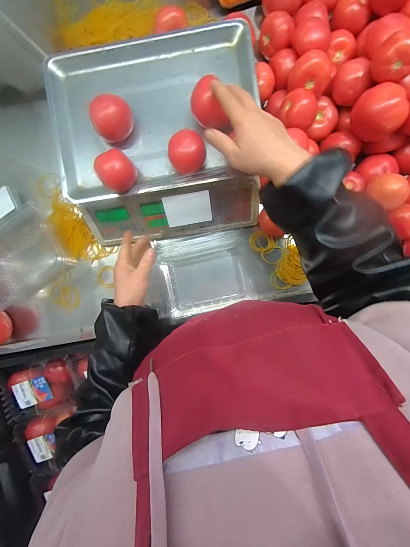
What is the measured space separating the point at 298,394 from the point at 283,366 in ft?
0.081

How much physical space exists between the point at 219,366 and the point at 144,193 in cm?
29.0

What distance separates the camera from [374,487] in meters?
0.145

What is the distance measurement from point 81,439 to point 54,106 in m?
0.500

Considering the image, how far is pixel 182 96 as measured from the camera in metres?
0.394

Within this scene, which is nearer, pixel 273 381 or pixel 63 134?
pixel 273 381

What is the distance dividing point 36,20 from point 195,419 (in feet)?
2.087

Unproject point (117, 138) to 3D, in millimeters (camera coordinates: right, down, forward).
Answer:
(-138, -213, 378)

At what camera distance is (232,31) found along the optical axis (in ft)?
1.224

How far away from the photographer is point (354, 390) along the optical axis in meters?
0.180

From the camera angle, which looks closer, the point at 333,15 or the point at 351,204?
the point at 351,204

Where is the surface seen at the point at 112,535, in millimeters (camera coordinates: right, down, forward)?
(-62, 177, 162)

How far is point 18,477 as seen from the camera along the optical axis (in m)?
0.560

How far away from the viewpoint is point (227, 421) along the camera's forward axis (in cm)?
18.7

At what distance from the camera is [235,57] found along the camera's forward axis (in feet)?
1.250

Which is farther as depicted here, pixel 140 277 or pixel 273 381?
pixel 140 277

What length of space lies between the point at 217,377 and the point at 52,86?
1.658 ft

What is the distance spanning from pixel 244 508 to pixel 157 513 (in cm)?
5.5

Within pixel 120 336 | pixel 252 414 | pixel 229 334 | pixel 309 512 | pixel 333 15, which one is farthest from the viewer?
pixel 333 15

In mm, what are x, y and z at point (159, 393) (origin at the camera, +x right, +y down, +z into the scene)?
(-43, 112, 224)

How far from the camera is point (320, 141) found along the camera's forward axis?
1.482 feet

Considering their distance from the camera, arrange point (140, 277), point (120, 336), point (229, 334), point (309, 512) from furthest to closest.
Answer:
point (140, 277), point (120, 336), point (229, 334), point (309, 512)

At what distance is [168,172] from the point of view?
0.400 meters
